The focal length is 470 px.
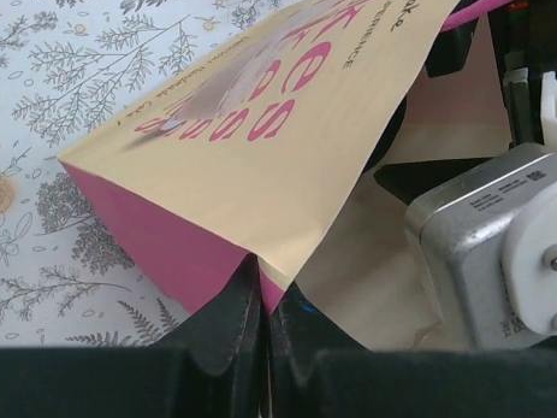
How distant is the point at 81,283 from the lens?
1.122 ft

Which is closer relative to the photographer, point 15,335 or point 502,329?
point 502,329

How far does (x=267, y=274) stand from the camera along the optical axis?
117 millimetres

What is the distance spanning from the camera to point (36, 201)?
13.61 inches

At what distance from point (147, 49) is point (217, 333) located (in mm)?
362

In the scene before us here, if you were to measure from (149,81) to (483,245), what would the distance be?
0.345 m

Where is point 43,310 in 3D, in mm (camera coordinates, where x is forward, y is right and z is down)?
(331, -167, 72)

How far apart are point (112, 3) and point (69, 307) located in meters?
0.253

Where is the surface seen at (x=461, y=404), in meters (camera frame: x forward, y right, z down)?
(0.031, 0.012, 0.013)

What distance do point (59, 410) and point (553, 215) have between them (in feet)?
0.329

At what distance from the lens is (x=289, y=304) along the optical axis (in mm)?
101

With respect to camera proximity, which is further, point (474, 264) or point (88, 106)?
point (88, 106)

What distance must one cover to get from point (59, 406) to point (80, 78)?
392 millimetres

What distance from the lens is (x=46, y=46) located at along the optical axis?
0.372m

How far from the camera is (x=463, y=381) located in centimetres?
3.2

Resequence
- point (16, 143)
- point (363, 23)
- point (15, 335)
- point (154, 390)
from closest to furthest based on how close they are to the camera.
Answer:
point (154, 390) → point (363, 23) → point (15, 335) → point (16, 143)

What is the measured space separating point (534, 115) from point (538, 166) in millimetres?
33

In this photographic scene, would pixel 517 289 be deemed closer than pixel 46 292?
Yes

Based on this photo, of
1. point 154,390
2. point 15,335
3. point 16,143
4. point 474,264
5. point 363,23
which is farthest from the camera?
point 16,143

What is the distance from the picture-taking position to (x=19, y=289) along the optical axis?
12.99 inches

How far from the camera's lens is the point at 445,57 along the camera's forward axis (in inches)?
5.73

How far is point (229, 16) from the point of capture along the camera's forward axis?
0.424 m

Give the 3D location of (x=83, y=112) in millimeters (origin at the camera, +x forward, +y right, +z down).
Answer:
(369, -154, -76)
